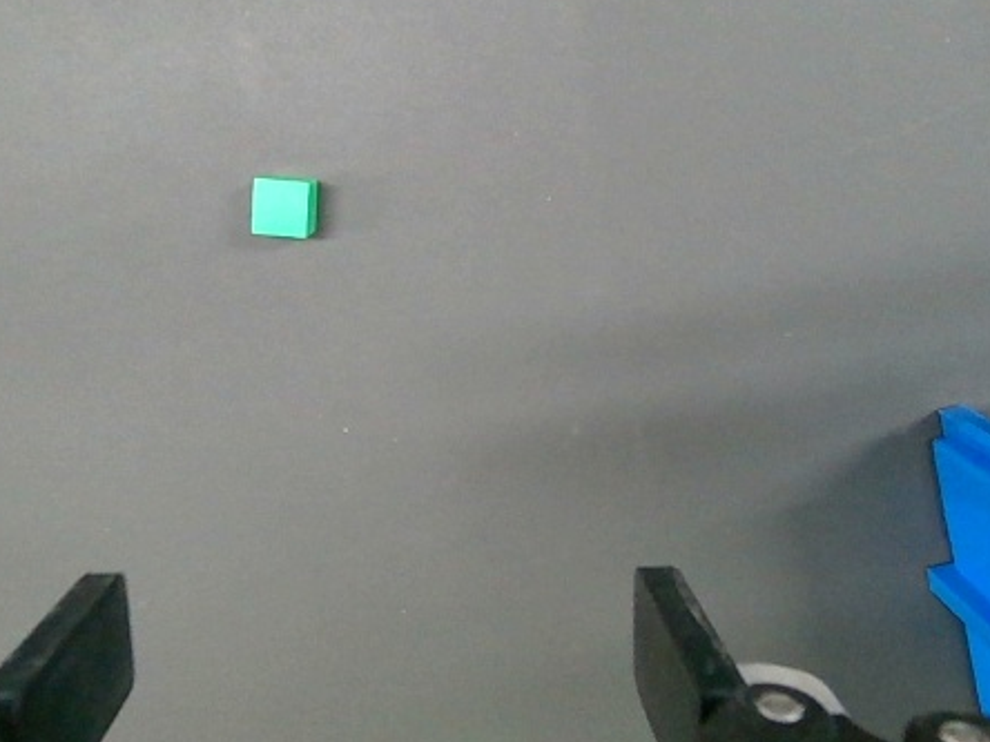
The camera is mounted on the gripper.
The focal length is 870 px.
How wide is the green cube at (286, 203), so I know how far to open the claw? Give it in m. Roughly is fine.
0.04 m wide.
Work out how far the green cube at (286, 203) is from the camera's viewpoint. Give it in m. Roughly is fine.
0.55 m or so.
